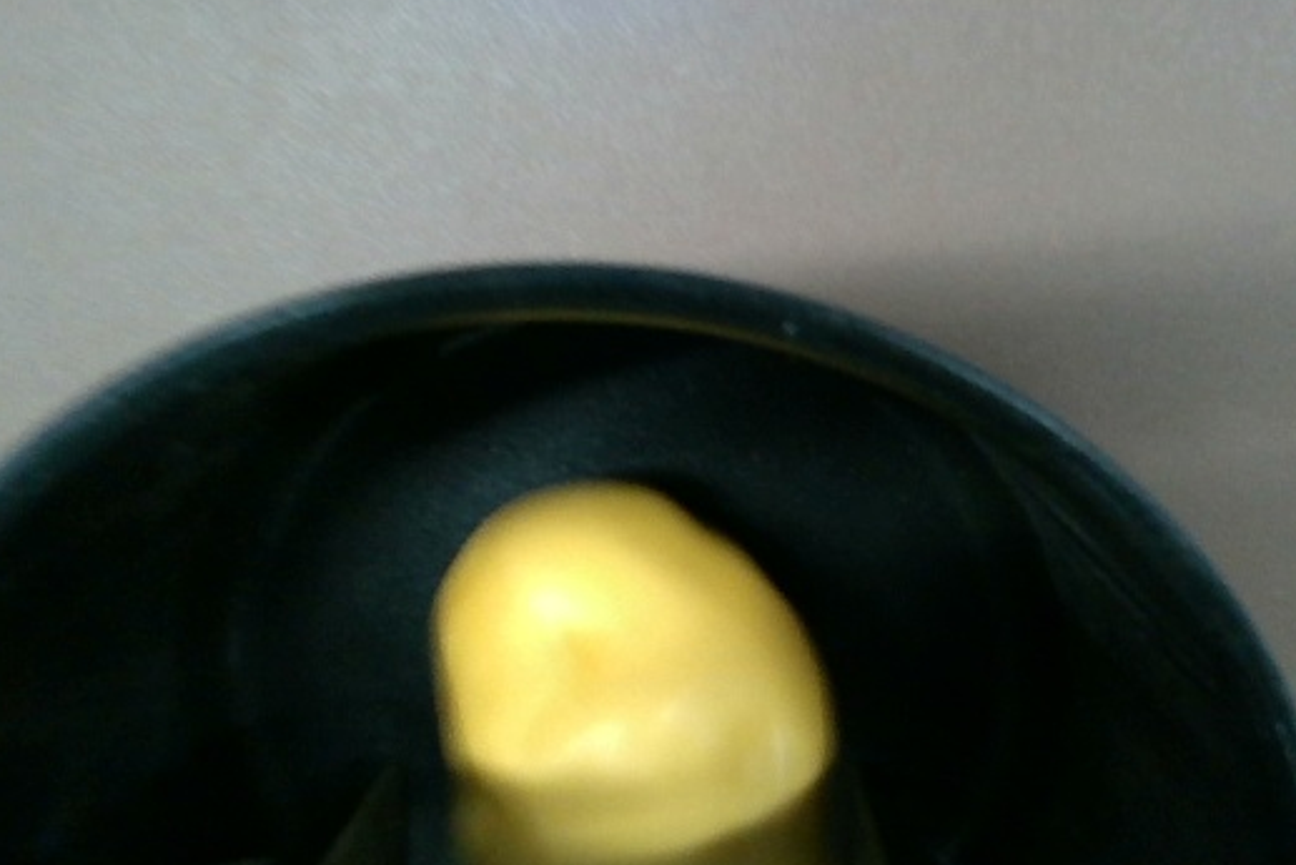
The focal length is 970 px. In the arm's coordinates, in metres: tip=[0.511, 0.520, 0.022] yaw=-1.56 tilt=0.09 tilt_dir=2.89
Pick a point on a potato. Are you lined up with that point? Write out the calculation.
Potato: at (635, 718)
Going straight down, the gripper lands at: (631, 798)
Gap right in the picture ≈ 0.003 m
Gap up in the picture ≈ 0.027 m
Picture right, in the arm's axes = (cos(yaw), sin(yaw)) = (cos(-1.56), sin(-1.56)) = (0.011, -1.000)
Picture up, in the arm's axes = (-sin(yaw), cos(yaw)) = (1.000, 0.011)
Move = gap right · picture right + gap up · picture up = 0.003 · (0.011, -1.000) + 0.027 · (1.000, 0.011) = (0.027, -0.003) m
New position = tip + move = (0.511, 0.520) + (0.027, -0.003) = (0.538, 0.517) m
Distance to move = √(0.027² + (-0.003)²) = 0.027 m
Lined up (within 0.02 m)? 0.027 ≥ 0.02, so no
